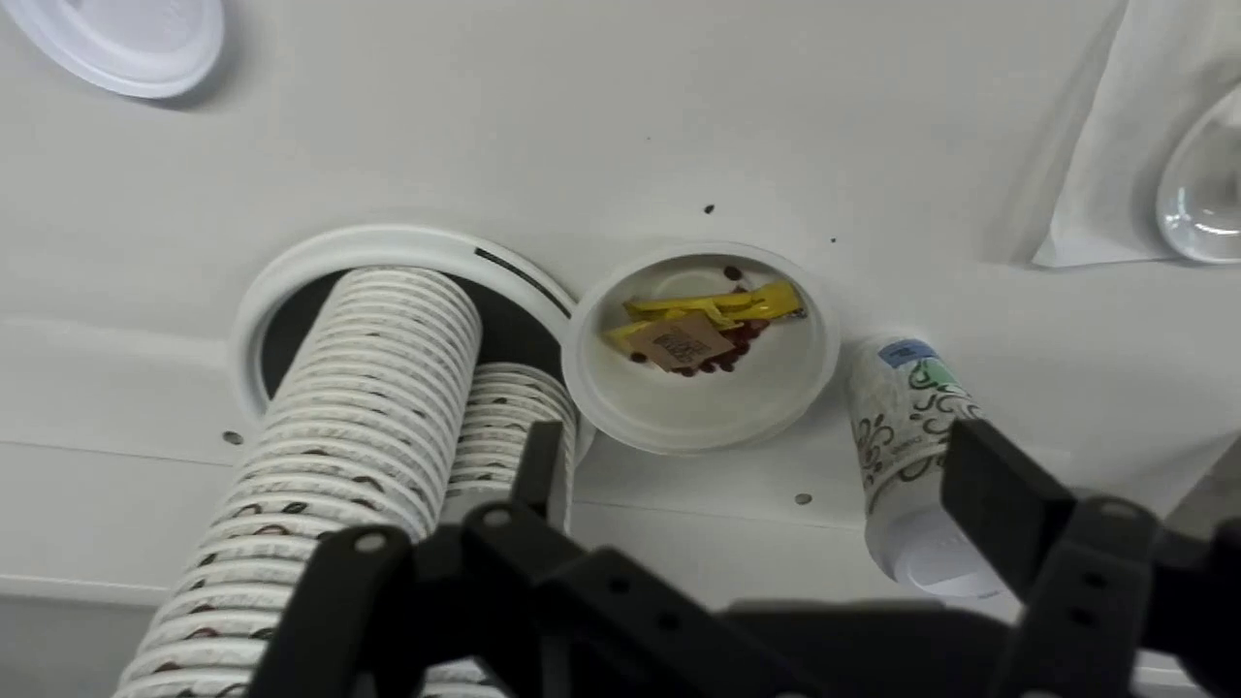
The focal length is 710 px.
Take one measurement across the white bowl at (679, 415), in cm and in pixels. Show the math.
Real span ~ 15.9 cm
Edges: (564, 375), (837, 320)
Apparent span = sqrt((837 - 564)**2 + (375 - 320)**2) = 278 px
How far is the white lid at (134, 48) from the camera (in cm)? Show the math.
Real span ~ 7.9 cm
Edges: (41, 48), (220, 48)
Apparent span = 220 - 41 = 179 px
Depth = focal length * real span / apparent span = 710 * 7.9 / 179 = 31.3 cm
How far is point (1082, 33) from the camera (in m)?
0.339
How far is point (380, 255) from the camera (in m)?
0.378
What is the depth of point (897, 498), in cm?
35.1
